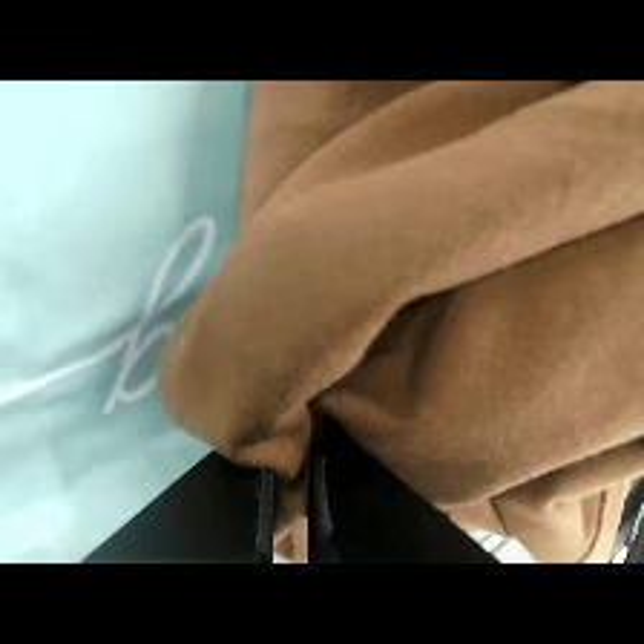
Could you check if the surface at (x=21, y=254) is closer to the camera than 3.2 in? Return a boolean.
False
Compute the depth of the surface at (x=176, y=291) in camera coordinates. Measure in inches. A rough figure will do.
6 in.
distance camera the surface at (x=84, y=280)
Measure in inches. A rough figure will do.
5 in.
